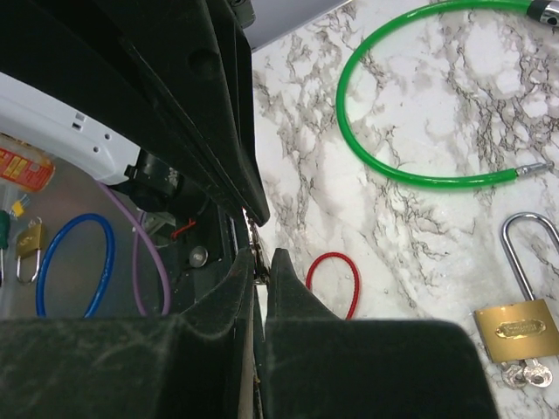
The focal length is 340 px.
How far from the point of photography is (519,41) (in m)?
0.395

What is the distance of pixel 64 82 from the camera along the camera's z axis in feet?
0.265

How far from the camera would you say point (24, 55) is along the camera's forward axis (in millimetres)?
71

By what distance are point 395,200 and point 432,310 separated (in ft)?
0.411

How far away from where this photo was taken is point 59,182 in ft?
2.233

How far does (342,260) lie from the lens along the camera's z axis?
39.5 centimetres

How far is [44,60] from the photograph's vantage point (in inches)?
2.91

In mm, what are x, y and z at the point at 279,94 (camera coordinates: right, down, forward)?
(-3, -178, 523)

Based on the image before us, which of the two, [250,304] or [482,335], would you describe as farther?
[482,335]

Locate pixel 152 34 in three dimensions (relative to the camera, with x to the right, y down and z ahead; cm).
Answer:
(-2.9, -4.0, 7.7)

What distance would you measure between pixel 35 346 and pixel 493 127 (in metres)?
0.441

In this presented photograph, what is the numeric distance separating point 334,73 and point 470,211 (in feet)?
0.888

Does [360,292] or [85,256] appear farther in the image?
[85,256]

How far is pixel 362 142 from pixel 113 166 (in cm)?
29.3

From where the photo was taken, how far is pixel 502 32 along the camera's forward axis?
407 millimetres

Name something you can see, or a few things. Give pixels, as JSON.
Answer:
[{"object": "key", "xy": [256, 240]}]

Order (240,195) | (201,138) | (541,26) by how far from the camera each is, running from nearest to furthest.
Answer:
(201,138), (240,195), (541,26)

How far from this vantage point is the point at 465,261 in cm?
34.2
